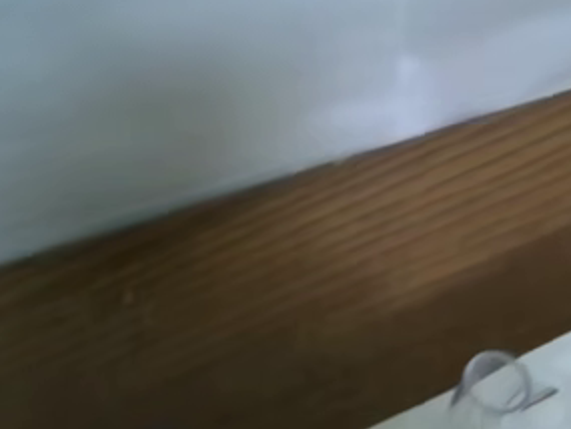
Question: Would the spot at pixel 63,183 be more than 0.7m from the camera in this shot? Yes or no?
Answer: no

